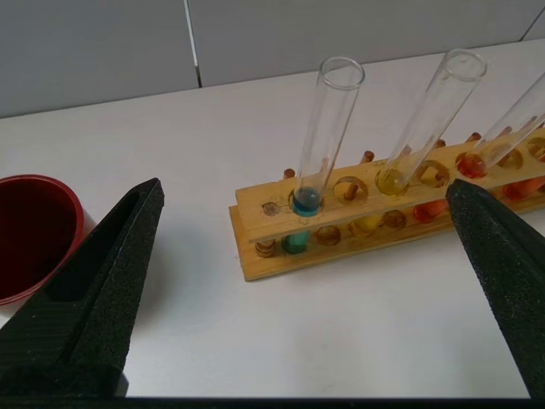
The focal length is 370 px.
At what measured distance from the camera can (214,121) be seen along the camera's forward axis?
0.37 m

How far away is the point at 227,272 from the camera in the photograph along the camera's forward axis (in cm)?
29.6

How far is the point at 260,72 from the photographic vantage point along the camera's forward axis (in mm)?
392

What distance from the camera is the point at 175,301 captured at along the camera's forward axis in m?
0.28

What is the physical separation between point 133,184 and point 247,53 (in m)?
0.17

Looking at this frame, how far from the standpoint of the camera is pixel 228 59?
1.205ft

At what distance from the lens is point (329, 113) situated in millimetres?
154

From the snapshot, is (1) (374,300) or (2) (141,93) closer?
(1) (374,300)

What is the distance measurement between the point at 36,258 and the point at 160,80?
0.20m

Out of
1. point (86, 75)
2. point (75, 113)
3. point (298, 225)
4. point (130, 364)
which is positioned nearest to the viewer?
point (298, 225)

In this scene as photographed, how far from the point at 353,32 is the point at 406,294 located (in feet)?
0.87

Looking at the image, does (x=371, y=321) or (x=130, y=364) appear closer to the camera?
(x=130, y=364)

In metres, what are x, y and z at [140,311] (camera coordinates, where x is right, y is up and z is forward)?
(-0.100, -0.081, 0.278)

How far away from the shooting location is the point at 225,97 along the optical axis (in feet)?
1.27

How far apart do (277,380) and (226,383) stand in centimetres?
3.6

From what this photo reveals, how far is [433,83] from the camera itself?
16.0 cm

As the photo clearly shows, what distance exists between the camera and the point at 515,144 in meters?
0.22

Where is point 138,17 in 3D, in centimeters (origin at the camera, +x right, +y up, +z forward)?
(-11.3, 15.8, 30.7)

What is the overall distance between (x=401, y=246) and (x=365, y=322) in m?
0.07

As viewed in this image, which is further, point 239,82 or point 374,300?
point 239,82

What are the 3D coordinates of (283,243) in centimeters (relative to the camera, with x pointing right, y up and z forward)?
(0.9, -3.1, 28.6)

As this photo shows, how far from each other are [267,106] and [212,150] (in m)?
0.08

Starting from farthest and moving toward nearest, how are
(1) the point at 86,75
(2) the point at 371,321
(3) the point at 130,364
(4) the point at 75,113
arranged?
(4) the point at 75,113, (1) the point at 86,75, (2) the point at 371,321, (3) the point at 130,364
